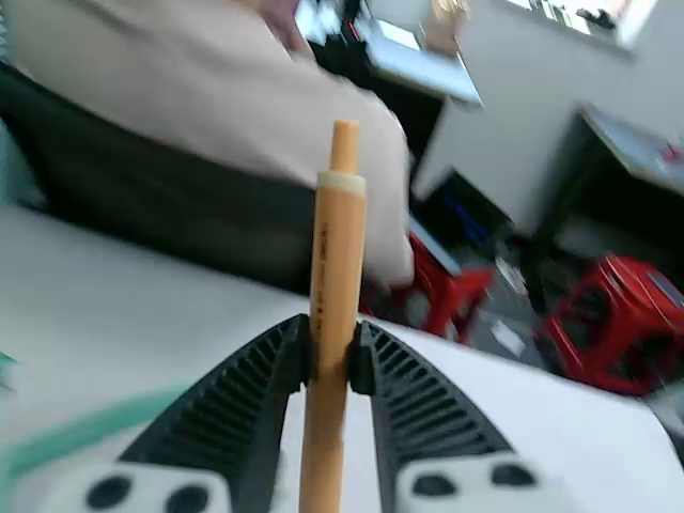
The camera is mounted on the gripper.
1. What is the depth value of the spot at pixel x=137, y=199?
0.52 meters
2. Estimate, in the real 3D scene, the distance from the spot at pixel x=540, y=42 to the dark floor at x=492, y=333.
1.28 meters
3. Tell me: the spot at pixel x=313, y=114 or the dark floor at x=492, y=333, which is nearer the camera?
the spot at pixel x=313, y=114
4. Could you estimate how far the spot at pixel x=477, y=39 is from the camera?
2.13 meters
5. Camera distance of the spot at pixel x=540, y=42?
2.11 meters
